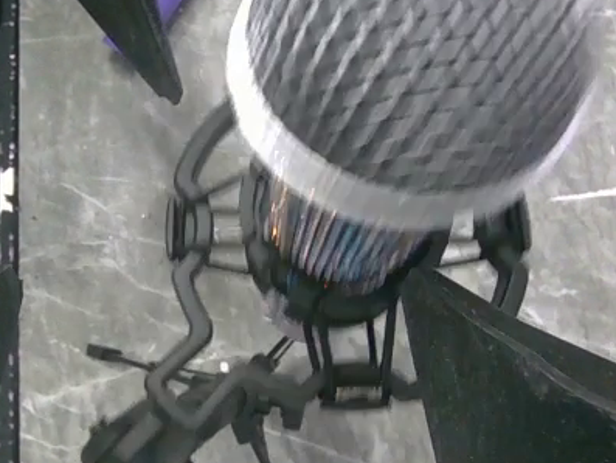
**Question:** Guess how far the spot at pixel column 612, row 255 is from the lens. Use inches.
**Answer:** That's 15.7 inches.

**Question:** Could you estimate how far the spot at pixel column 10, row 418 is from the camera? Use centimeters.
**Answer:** Maybe 41.2 centimeters.

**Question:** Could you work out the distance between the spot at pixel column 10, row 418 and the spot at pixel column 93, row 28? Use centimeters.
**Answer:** They're about 26.3 centimeters apart.

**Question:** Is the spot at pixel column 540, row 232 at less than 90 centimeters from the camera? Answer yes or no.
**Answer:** yes

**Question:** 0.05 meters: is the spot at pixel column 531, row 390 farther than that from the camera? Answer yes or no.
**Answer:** yes

